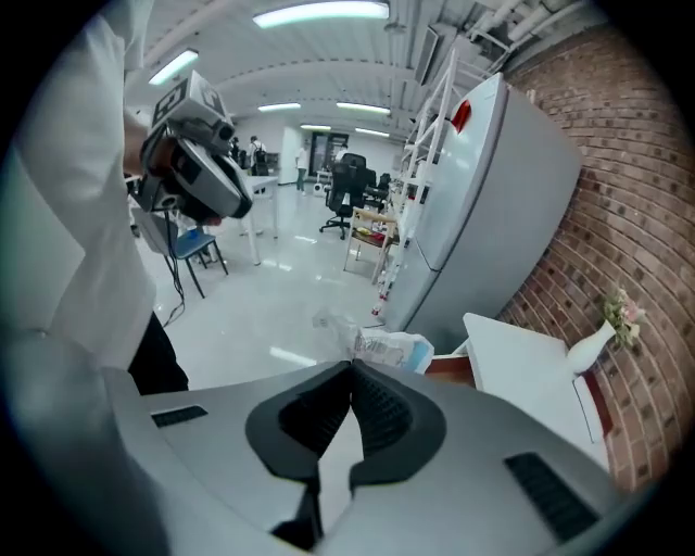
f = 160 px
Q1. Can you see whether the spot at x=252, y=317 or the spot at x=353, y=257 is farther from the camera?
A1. The spot at x=353, y=257

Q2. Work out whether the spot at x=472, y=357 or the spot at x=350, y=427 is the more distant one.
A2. The spot at x=350, y=427

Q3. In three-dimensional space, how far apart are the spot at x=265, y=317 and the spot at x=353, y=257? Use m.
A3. Approximately 1.44 m

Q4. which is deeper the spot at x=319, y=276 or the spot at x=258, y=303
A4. The spot at x=319, y=276

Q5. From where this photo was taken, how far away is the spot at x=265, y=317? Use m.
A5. Approximately 1.27 m

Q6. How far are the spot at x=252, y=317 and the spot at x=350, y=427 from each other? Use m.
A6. Approximately 1.09 m

